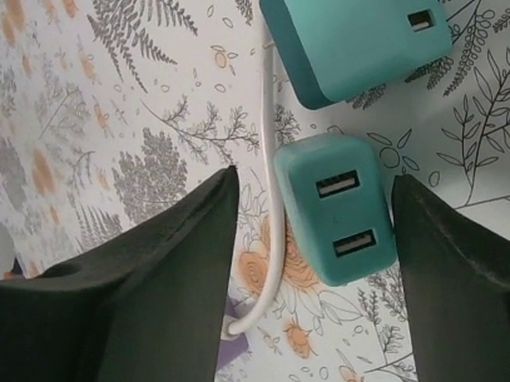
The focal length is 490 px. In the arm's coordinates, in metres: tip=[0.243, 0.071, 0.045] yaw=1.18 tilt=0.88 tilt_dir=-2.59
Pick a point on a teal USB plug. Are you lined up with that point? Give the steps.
Teal USB plug: pixel (336, 224)
Spot straight below the gripper: (315, 182)
Offset right in the picture ≈ 0.008 m
Offset up in the picture ≈ -0.013 m
Picture right, in the arm's axes = (cos(yaw), sin(yaw)) = (cos(1.18), sin(1.18)) = (0.381, 0.925)
Picture up, in the arm's axes = (-sin(yaw), cos(yaw)) = (-0.925, 0.381)
Move = offset right * picture right + offset up * picture up = 0.008 * (0.381, 0.925) + (-0.013) * (-0.925, 0.381) = (0.015, 0.002) m
Goal = tip + move = (0.243, 0.071) + (0.015, 0.002) = (0.258, 0.073) m
Length of the move = sqrt(0.015^2 + 0.002^2) = 0.015 m
Lined up (within 0.02 m)? 0.015 < 0.02, so yes
